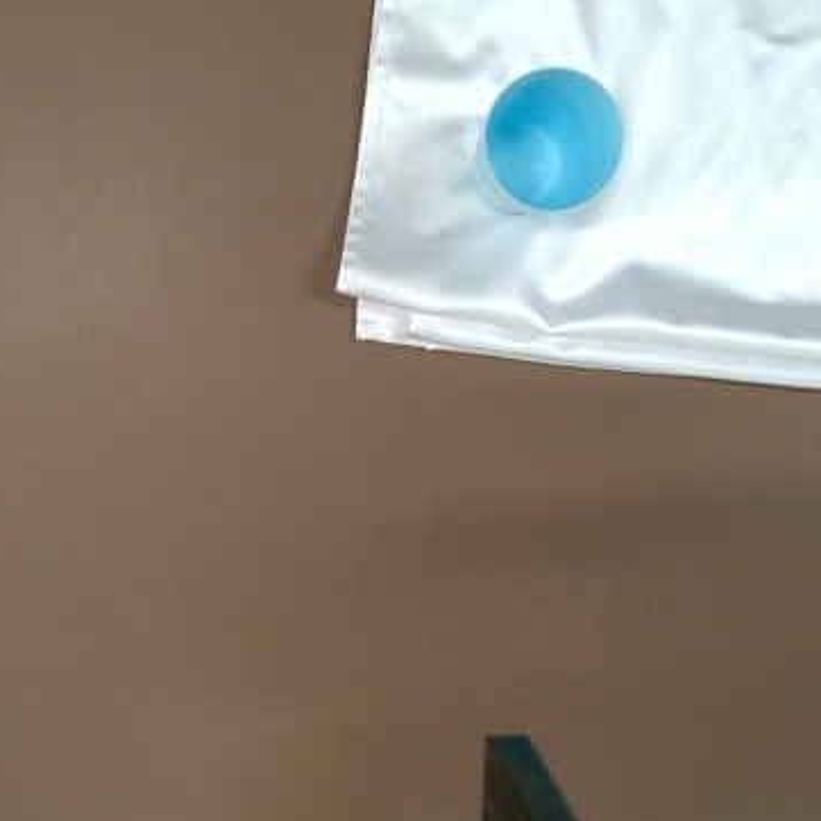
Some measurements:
Question: The blue cup located at (552, 144) sideways from the fingers: how far in inches? Count right as positive.
Answer: +6.1

Question: Distance of the blue cup located at (552, 144) from the lens in inches?
Answer: 18.7

